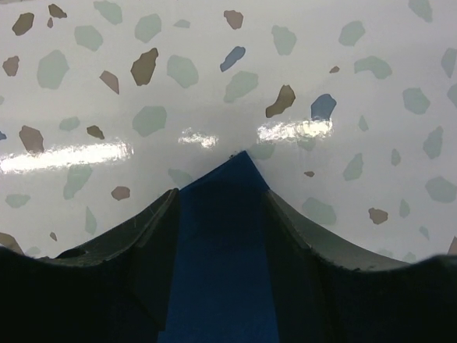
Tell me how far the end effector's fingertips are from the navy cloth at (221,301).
Approx. 63 millimeters
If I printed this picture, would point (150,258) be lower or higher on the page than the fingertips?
Lower
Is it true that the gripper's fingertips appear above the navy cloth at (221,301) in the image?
Yes
